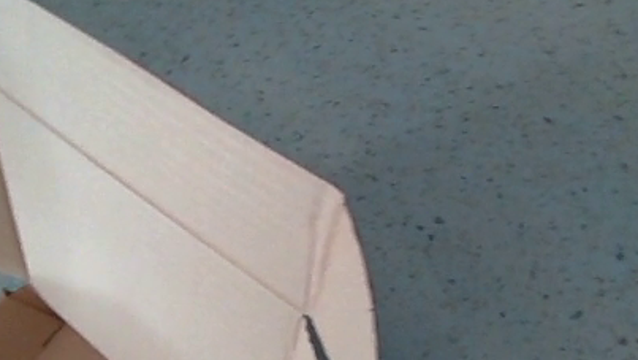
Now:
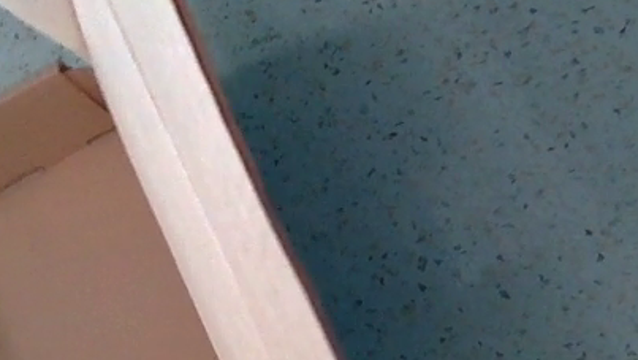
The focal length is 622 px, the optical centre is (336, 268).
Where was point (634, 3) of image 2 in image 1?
[408, 205]
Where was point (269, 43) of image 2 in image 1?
hidden
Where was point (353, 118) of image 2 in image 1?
hidden
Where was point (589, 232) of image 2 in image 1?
out of view
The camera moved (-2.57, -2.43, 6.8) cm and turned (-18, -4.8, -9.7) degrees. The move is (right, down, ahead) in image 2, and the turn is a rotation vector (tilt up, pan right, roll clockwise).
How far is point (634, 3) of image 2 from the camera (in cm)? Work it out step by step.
Match in image 1: (408, 205)
Lens distortion: small
Without the rotation = (408, 205) rotated by (18, 4.8, 9.7) degrees = (498, 12)
Parallax in x = 498 - 634 = -136 px
Pixels from centre = 498 - 336 = 162 px
Depth = (focal length · move right - pixels from centre · move ahead) / parallax = (622 · (-2.57) - 162 · 6.8) / (-136) = (-1598.54 - 1101.6) / (-136) = -2700.14 / (-136) = 19.9 cm
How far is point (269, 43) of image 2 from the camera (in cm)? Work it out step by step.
Match in image 1: hidden, so can't triangulate
Estimated depth ≈ 22.4 cm
